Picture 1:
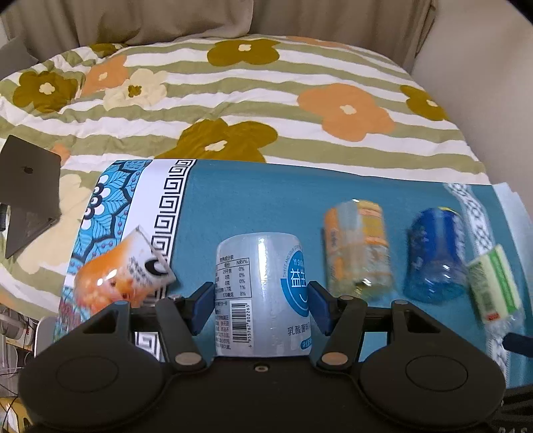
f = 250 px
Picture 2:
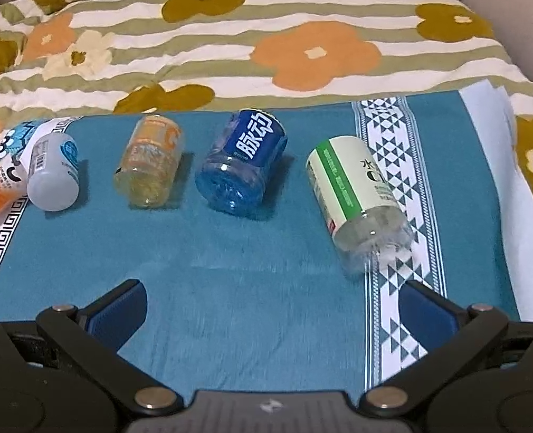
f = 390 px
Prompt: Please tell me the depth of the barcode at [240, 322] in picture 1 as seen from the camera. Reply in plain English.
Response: Close to 4.8 inches.

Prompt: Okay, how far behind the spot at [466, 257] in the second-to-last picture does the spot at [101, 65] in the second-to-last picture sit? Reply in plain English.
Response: The spot at [101, 65] in the second-to-last picture sits 19.0 inches further back.

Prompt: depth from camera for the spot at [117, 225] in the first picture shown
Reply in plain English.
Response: Approximately 9.7 inches.

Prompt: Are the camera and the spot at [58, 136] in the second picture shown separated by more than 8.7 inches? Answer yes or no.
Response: yes

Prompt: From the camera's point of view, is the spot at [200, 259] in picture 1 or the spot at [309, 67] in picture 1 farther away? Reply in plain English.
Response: The spot at [309, 67] in picture 1 is further.

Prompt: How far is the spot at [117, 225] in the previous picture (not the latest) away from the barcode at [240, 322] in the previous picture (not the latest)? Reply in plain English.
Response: My estimate is 8.0 inches.

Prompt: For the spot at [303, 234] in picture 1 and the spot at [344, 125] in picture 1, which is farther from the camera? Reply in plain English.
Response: the spot at [344, 125] in picture 1

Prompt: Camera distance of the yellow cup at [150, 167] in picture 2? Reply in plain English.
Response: Its depth is about 14.0 inches.

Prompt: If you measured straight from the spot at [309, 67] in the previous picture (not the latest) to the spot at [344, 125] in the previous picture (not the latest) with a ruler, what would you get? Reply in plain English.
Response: Roughly 11.8 inches in a straight line.

